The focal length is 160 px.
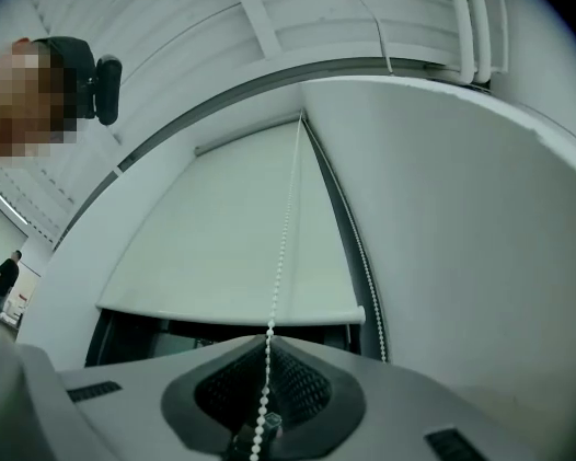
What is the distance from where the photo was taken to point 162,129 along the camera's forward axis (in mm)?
971

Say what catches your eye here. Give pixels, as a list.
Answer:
- bead chain [287,223]

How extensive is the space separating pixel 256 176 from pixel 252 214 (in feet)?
0.603

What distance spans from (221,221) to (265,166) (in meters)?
0.268

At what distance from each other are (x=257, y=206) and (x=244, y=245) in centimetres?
12.5

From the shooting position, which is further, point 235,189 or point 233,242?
point 235,189

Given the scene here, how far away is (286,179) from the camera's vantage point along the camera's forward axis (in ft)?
1.550

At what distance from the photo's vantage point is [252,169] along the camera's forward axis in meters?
0.569

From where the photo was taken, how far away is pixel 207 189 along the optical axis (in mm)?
550

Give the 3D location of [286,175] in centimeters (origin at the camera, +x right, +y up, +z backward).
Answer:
(-0.3, 16.2, -48.5)

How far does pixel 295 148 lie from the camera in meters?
0.620

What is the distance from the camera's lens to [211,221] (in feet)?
1.341

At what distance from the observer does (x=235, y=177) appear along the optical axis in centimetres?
55.3

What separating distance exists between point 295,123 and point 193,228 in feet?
2.750

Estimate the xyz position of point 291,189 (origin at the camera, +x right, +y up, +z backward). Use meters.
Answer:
(0.011, 0.105, -0.428)

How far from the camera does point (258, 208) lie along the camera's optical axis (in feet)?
1.324
